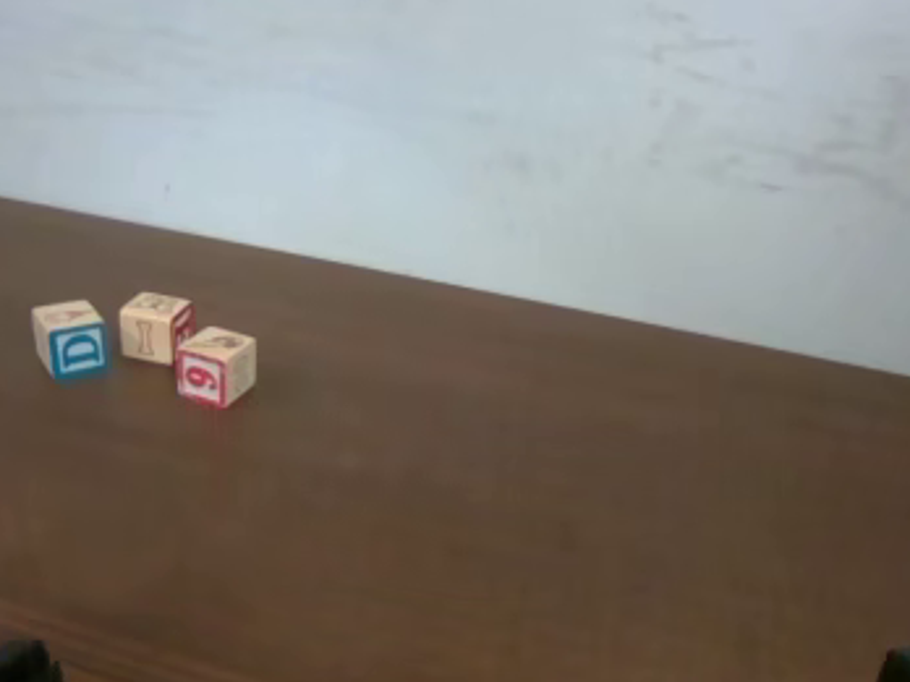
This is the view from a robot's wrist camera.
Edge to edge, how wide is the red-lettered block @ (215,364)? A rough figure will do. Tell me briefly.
The true width of the red-lettered block @ (215,364) is 4 cm.
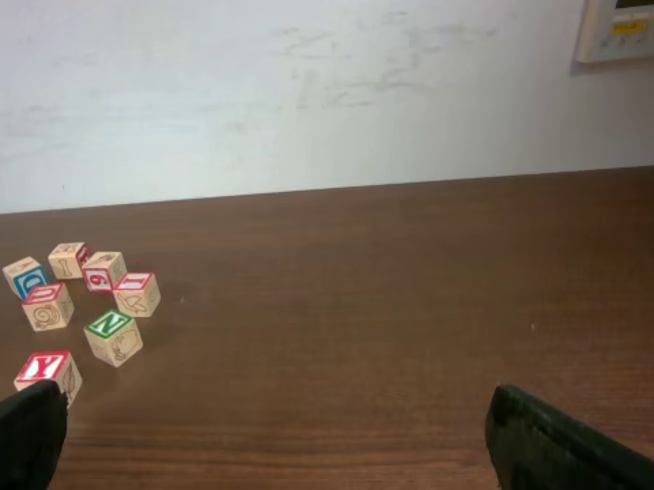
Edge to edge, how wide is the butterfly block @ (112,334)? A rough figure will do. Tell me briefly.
The true width of the butterfly block @ (112,334) is 4 cm.
